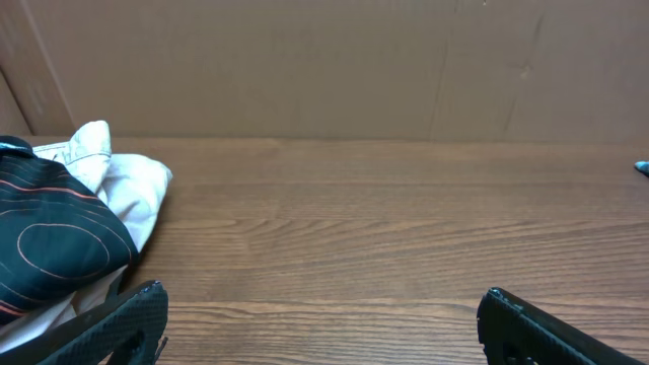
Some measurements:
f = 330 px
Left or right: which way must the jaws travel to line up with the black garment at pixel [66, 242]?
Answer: left
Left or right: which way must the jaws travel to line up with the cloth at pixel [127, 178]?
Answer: left
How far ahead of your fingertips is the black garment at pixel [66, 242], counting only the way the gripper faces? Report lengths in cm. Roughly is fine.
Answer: ~10 cm
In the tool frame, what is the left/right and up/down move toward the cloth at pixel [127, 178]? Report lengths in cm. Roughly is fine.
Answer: left by 22 cm, down by 8 cm
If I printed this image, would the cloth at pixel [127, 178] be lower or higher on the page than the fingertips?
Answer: higher
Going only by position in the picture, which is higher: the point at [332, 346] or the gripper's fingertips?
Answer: the gripper's fingertips
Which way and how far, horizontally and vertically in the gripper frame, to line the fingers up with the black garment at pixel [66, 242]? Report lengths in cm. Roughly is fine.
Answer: left by 16 cm, down by 5 cm
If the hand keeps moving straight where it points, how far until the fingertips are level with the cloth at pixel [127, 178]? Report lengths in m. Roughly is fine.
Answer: ~0.25 m
